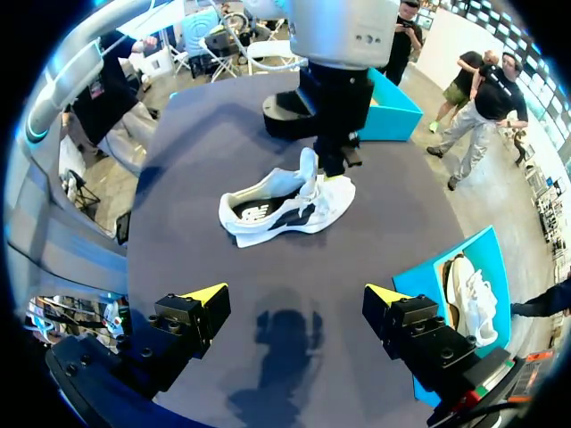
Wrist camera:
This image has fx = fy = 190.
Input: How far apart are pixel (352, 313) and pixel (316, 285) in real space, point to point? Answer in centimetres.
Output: 9.9 centimetres
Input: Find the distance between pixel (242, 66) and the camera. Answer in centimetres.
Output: 238.3 centimetres
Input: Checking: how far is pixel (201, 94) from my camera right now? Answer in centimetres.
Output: 63.0 centimetres
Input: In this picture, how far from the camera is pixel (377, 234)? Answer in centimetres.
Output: 41.4 centimetres
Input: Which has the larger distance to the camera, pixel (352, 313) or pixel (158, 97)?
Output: Pixel (158, 97)
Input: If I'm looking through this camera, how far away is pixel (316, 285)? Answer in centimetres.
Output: 35.9 centimetres
